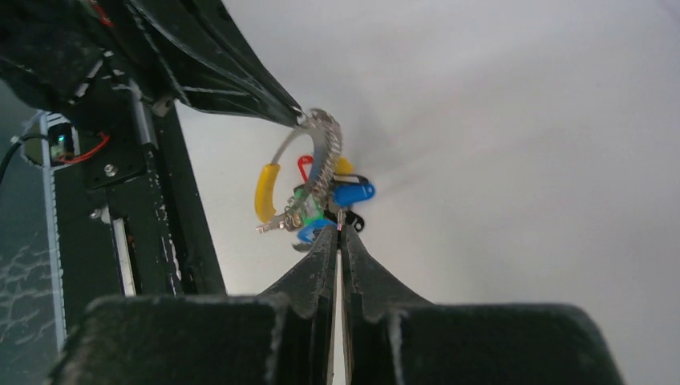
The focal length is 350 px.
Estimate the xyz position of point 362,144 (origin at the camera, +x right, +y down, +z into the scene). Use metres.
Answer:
(0.023, -0.058, 0.422)

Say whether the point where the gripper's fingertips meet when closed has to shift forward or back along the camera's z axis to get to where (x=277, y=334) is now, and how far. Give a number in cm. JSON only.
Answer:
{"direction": "back", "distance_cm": 11.8}

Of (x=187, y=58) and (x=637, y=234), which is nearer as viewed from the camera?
(x=187, y=58)

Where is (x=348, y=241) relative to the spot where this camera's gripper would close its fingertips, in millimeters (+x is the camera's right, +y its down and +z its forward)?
(4, 0, -31)

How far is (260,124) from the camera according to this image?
0.44 meters

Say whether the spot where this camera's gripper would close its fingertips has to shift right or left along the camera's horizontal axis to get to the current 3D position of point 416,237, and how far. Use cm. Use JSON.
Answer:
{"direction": "right", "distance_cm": 8.2}

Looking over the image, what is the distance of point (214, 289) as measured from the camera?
363 millimetres

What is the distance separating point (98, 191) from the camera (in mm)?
400

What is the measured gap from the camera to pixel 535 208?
15.15 inches

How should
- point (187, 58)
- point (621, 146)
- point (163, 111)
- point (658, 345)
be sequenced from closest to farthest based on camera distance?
1. point (187, 58)
2. point (163, 111)
3. point (658, 345)
4. point (621, 146)

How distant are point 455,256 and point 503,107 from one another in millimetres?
208

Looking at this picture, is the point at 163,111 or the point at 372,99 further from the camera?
the point at 372,99

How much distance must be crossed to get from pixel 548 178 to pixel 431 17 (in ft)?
0.93

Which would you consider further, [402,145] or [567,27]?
[567,27]

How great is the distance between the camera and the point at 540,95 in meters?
0.44

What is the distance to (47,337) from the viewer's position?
33.9 cm

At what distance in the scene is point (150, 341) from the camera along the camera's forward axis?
3.1 centimetres

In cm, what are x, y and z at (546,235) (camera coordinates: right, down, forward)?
(22.1, 4.6, 37.2)

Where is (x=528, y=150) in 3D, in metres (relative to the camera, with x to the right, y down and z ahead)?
(0.223, -0.051, 0.413)

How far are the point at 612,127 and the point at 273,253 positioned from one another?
436mm

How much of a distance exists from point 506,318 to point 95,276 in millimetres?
438

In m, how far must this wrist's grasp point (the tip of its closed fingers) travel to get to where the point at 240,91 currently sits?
0.14

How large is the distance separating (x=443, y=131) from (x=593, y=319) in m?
0.25

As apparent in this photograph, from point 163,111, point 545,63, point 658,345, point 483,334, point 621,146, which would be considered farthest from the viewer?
point 545,63

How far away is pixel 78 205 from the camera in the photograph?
39.3 centimetres

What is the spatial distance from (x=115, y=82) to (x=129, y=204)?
0.17m

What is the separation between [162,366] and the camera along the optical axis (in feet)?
0.10
